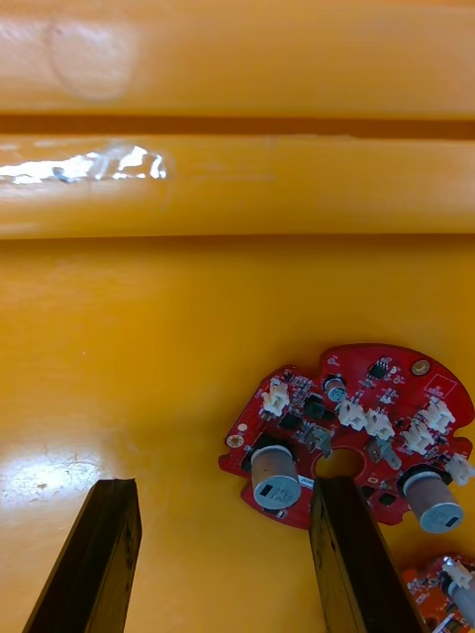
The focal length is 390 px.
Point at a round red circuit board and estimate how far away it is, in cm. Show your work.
Pixel: (400, 386)
Endpoints: (226, 441), (455, 431)
Span in the image = √((455 − 226)² + (441 − 431)²) = 229 px
Real span ≈ 8.4 cm
Distance = focal length × real span / span in the image = 390 × 8.4 / 229 = 14.3 cm
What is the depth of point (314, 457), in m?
0.14
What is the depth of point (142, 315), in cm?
12.6
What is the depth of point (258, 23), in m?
0.05
